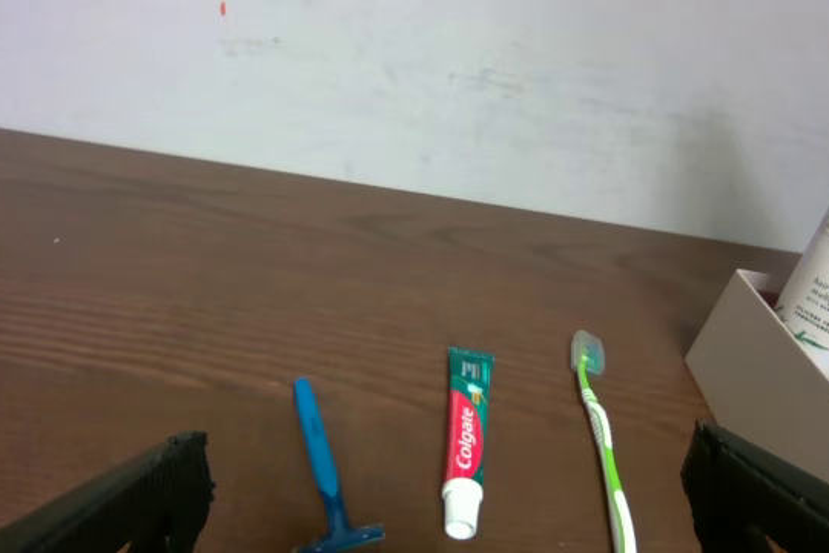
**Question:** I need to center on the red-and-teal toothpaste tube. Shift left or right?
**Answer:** right

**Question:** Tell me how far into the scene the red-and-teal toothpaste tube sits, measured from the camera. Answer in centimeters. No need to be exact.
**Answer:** 35

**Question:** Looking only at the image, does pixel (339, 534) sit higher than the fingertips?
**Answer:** no

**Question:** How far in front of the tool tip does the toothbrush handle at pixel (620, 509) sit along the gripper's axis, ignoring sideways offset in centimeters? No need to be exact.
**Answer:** 12

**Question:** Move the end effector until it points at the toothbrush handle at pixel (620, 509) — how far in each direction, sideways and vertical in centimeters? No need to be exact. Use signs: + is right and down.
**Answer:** [10, 16]

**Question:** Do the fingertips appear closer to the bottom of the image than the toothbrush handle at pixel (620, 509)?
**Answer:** no

